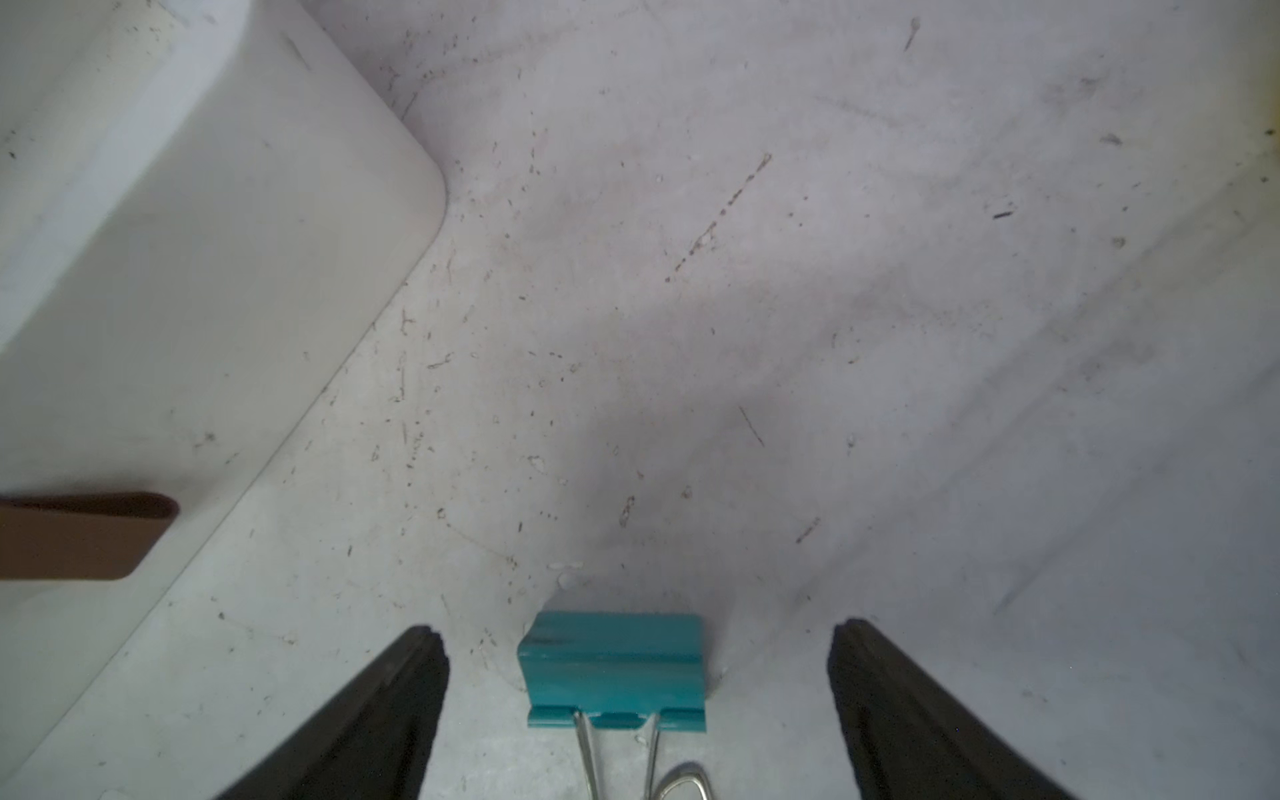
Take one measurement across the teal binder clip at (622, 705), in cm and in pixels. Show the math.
Physical size ≈ 5.0 cm
Edges: (530, 705), (705, 705)
Size in pixels = 705 - 530 = 175 px
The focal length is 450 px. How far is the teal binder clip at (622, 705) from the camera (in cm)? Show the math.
Depth = focal length * physical size / size in pixels = 450 * 5.0 / 175 = 12.9 cm
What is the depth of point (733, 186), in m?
0.16
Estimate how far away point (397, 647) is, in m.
0.08
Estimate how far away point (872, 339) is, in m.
0.14
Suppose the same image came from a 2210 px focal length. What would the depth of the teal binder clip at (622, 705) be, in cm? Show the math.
Depth = focal length * physical size / size in pixels = 2210 * 5.0 / 175 = 63.1 cm
